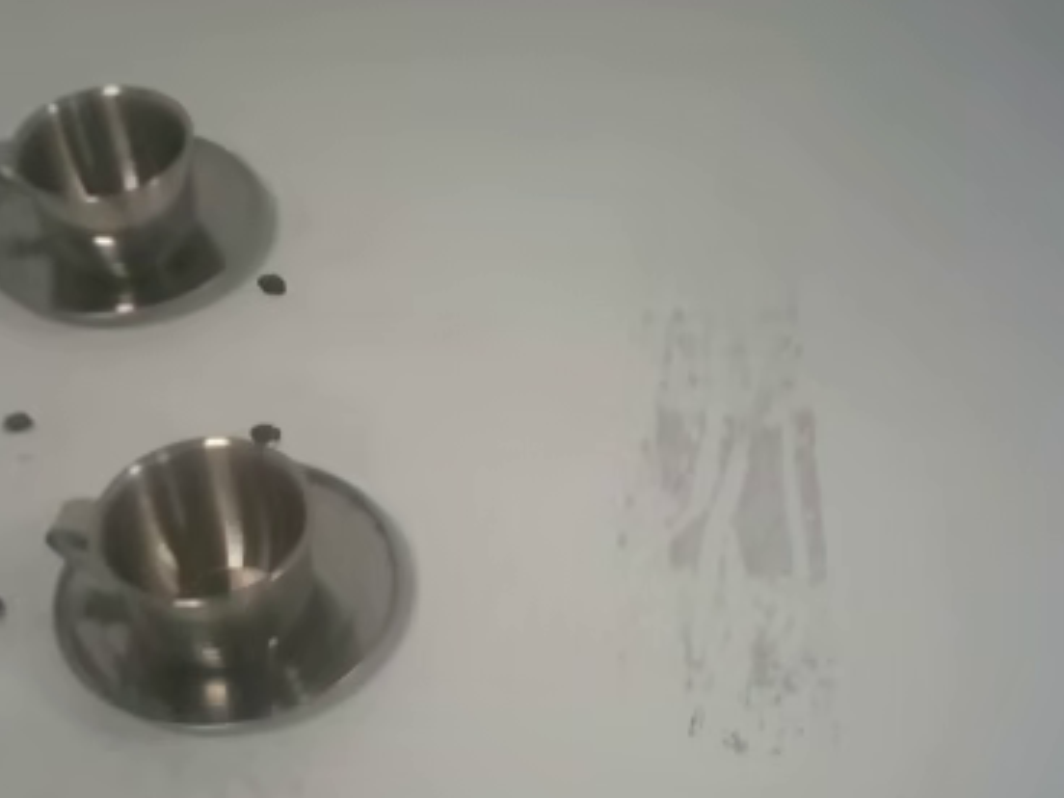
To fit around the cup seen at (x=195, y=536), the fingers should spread 5.8 cm.
